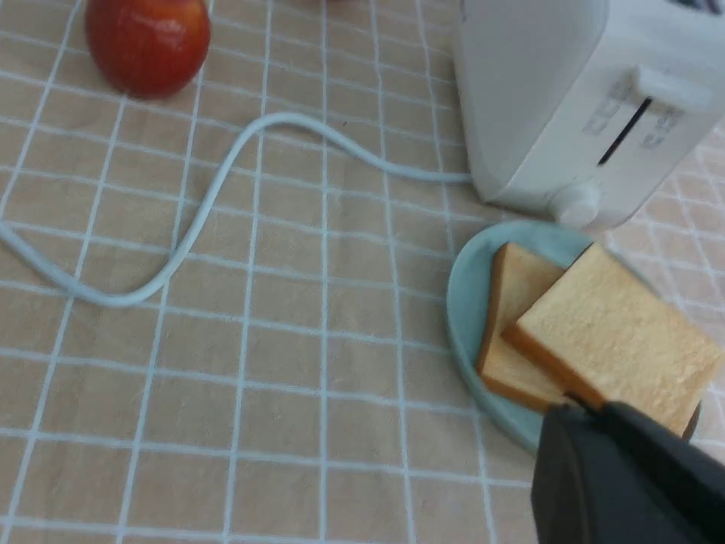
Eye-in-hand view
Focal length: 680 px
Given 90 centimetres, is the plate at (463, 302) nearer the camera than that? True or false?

True.

